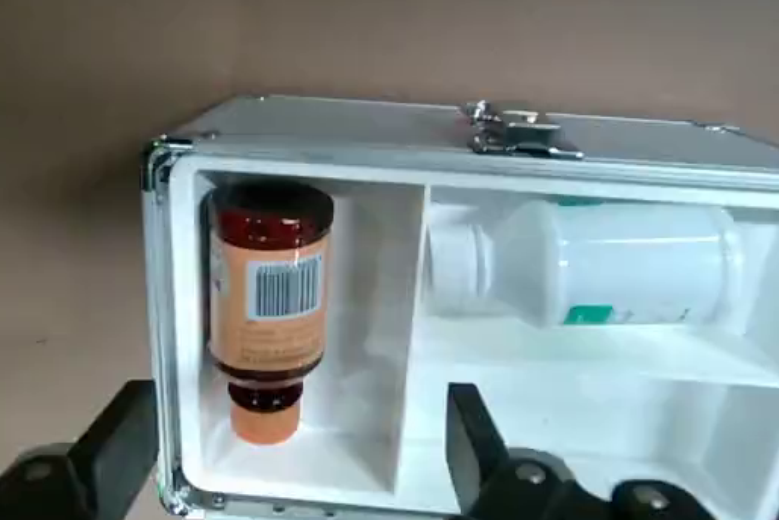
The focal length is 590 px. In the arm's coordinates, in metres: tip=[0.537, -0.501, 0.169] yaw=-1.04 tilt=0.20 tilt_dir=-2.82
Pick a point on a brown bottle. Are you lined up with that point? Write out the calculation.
Brown bottle: pixel (278, 291)
Spot straight below the gripper: (321, 303)
Offset right in the image ≈ -0.014 m
Offset up in the image ≈ 0.008 m
Image right, in the arm's axes = (cos(yaw), sin(yaw)) = (cos(-1.04), sin(-1.04)) = (0.506, -0.862)
Image up, in the arm's axes = (-sin(yaw), cos(yaw)) = (0.862, 0.506)
Move = offset right × image right + offset up × image up = -0.014 × (0.506, -0.862) + 0.008 × (0.862, 0.506) = (0.000, 0.016) m
Target = tip + move = (0.537, -0.501) + (0.000, 0.016) = (0.537, -0.485) m
Length of the move = √(0.000² + 0.016²) = 0.016 m
Lined up (within 0.02 m)? 0.016 < 0.02, so yes
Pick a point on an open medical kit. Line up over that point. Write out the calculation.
Open medical kit: pixel (347, 125)
Spot straight below the gripper: (321, 303)
Offset right in the image ≈ 0.007 m
Offset up in the image ≈ 0.056 m
Image right, in the arm's axes = (cos(yaw), sin(yaw)) = (cos(-1.04), sin(-1.04)) = (0.506, -0.862)
Image up, in the arm's axes = (-sin(yaw), cos(yaw)) = (0.862, 0.506)
Move = offset right × image right + offset up × image up = 0.007 × (0.506, -0.862) + 0.056 × (0.862, 0.506) = (0.052, 0.022) m
Target = tip + move = (0.537, -0.501) + (0.052, 0.022) = (0.589, -0.479) m
Length of the move = √(0.052² + 0.022²) = 0.056 m
Lined up before the move (within 0.02 m)? 0.056 ≥ 0.02, so no
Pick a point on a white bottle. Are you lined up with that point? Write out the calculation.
White bottle: pixel (638, 269)
Spot straight below the gripper: (321, 303)
Offset right in the image ≈ 0.104 m
Offset up in the image ≈ 0.018 m
Image right, in the arm's axes = (cos(yaw), sin(yaw)) = (cos(-1.04), sin(-1.04)) = (0.506, -0.862)
Image up, in the arm's axes = (-sin(yaw), cos(yaw)) = (0.862, 0.506)
Move = offset right × image right + offset up × image up = 0.104 × (0.506, -0.862) + 0.018 × (0.862, 0.506) = (0.068, -0.081) m
Target = tip + move = (0.537, -0.501) + (0.068, -0.081) = (0.605, -0.582) m
Length of the move = √(0.068² + (-0.081)²) = 0.106 m
Lined up (within 0.02 m)? 0.106 ≥ 0.02, so no
